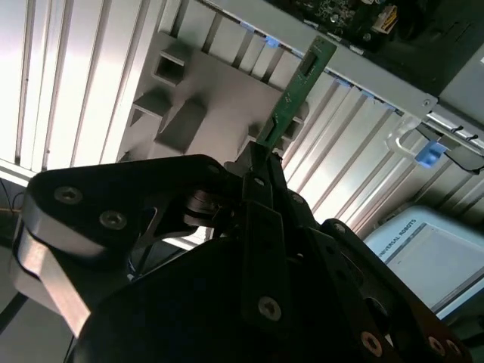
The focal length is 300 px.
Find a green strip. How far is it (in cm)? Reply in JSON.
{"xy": [316, 58], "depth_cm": 15.4}
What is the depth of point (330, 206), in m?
0.456
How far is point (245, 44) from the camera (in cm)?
34.7
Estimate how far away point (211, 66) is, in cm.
35.6
